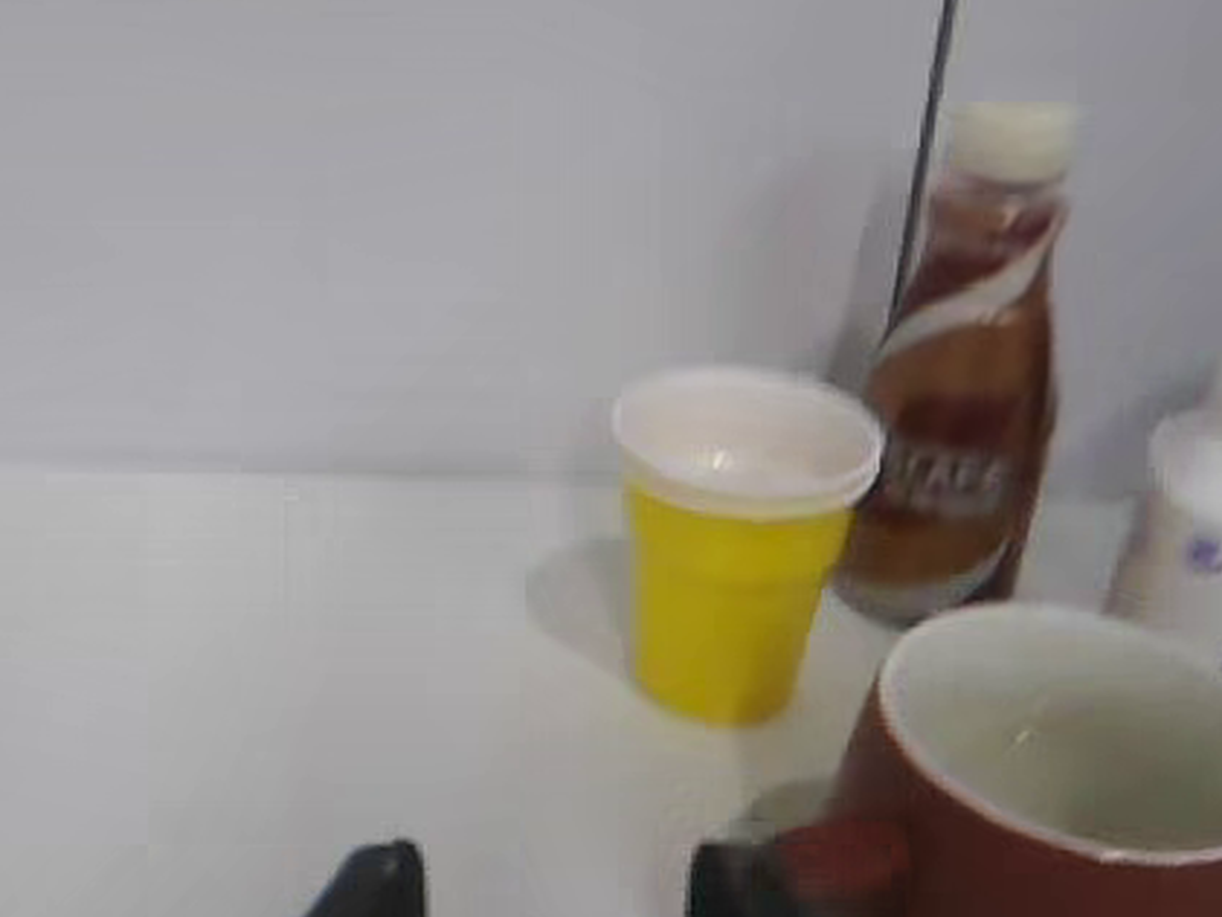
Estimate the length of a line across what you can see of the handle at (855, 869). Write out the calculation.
True span ≈ 2.2 cm
Opposite edges: (811, 825), (899, 913)
Span in pixels = sqrt((899 - 811)^2 + (913 - 825)^2) = 124 px
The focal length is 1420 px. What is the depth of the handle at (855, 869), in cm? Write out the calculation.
Distance from the camera = focal length * true span / span in pixels = 1420 * 2.2 / 124 = 25.2 cm
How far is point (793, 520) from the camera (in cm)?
35.5
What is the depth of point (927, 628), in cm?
30.1
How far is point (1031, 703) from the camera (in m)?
0.309
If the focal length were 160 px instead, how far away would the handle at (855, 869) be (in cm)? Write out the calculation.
Distance from the camera = focal length * true span / span in pixels = 160 * 2.2 / 124 = 2.8 cm
